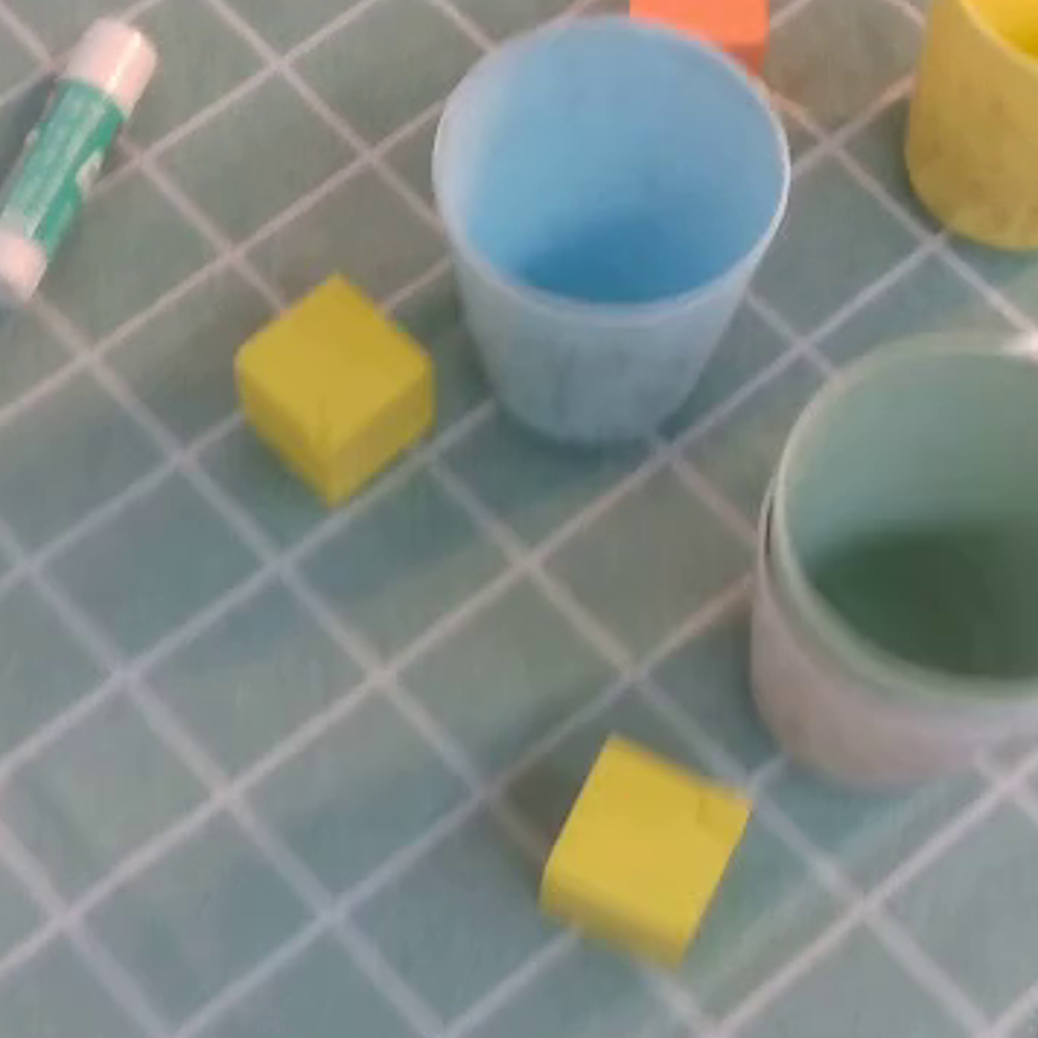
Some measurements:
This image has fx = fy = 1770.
Q: The light blue cup located at [610, 161]: how wide?
[A] 4.7 in
[B] 12.3 in
[C] 2.9 in
[D] 7.6 in
A: C
Q: How far is the light blue cup located at [610, 161] away from the green cup located at [972, 543]?
[A] 16.9 in
[B] 5.0 in
[C] 9.1 in
[D] 31.1 in
A: B
Q: Give me the depth of the light blue cup located at [610, 161].
[A] 16.9 in
[B] 8.0 in
A: A
Q: What's the distance from my viewpoint to the green cup located at [972, 543]?
[A] 25.1 in
[B] 62.8 in
[C] 39.7 in
[D] 15.9 in
A: D
